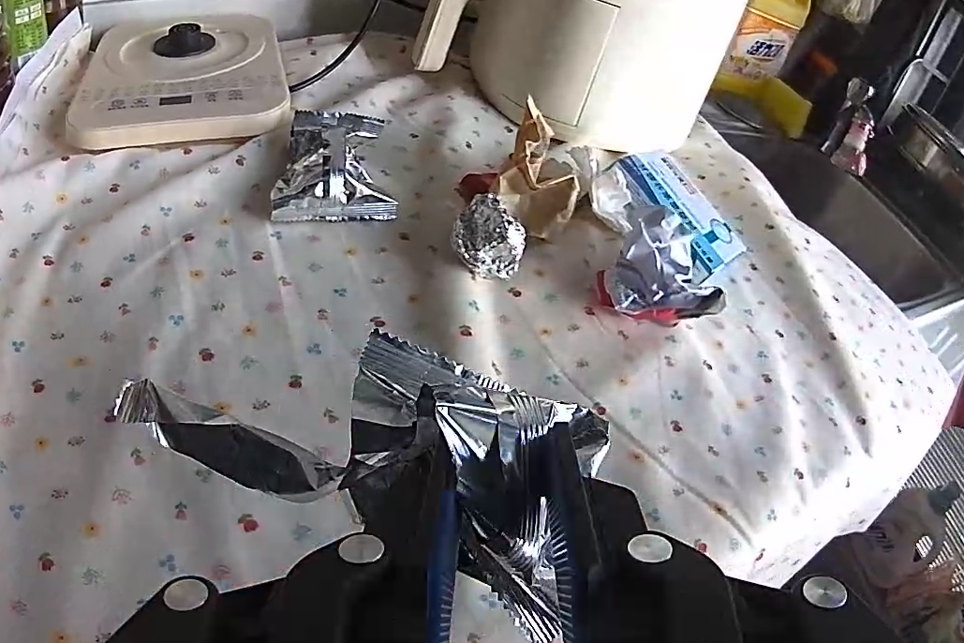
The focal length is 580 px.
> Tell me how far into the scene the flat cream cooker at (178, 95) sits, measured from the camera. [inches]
Around 13.9 inches.
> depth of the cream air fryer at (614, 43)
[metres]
The camera is 0.417 metres from the cream air fryer at (614, 43).
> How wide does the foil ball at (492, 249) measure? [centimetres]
That'd be about 3.8 centimetres.
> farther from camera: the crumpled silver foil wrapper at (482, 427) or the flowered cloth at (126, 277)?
The farther one is the flowered cloth.
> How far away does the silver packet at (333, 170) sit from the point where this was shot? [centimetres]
About 32.7 centimetres from the camera.
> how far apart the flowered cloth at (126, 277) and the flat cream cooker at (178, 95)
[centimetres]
It comes to 16.8 centimetres.
